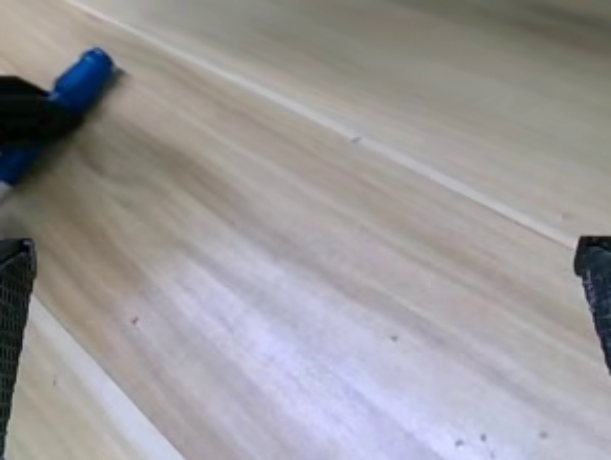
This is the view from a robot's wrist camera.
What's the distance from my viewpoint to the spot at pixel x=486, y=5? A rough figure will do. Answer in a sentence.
The camera sees the spot at pixel x=486, y=5 at a depth of 35 centimeters.
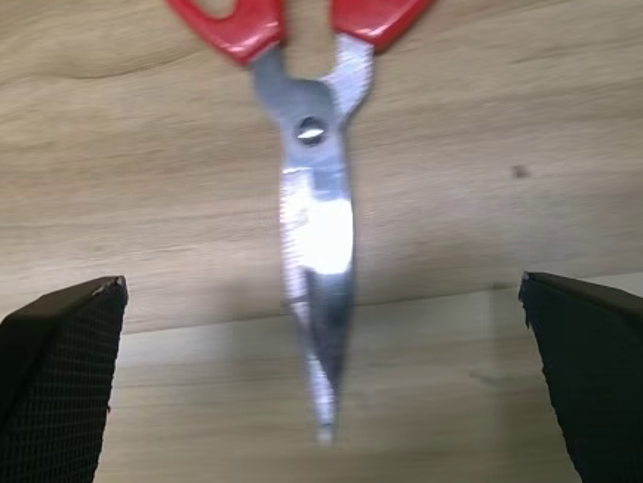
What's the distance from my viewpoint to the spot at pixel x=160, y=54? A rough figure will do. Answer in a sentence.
The camera sees the spot at pixel x=160, y=54 at a depth of 14 centimeters.
